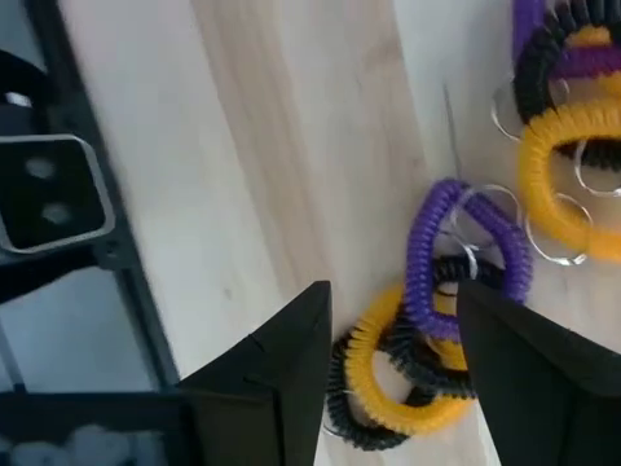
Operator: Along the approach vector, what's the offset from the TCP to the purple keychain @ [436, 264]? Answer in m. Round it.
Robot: 0.04
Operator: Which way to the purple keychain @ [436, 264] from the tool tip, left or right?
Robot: right
